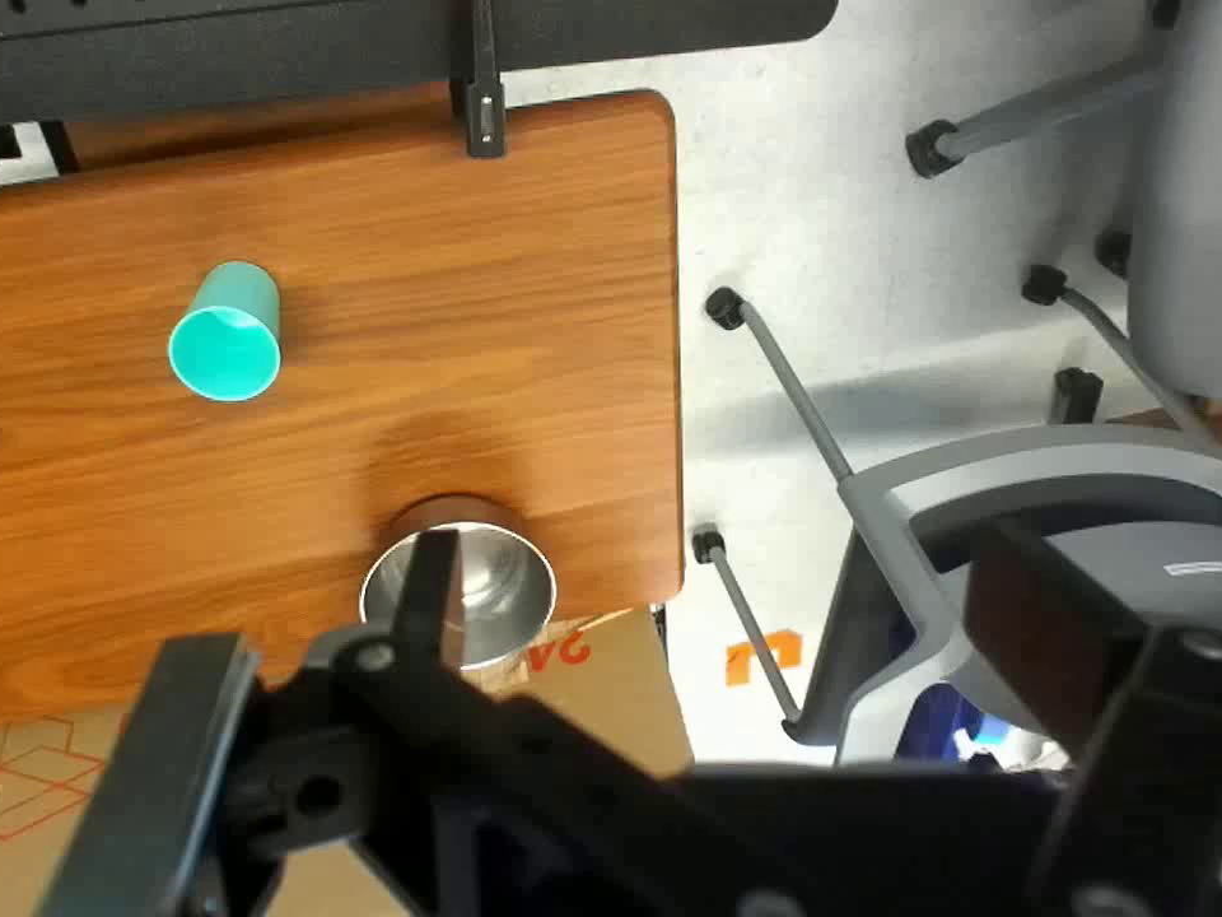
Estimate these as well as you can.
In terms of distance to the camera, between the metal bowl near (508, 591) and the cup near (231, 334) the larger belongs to the metal bowl.
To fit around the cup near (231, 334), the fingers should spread 4.7 centimeters.
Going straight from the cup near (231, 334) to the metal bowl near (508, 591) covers 26.0 centimeters.
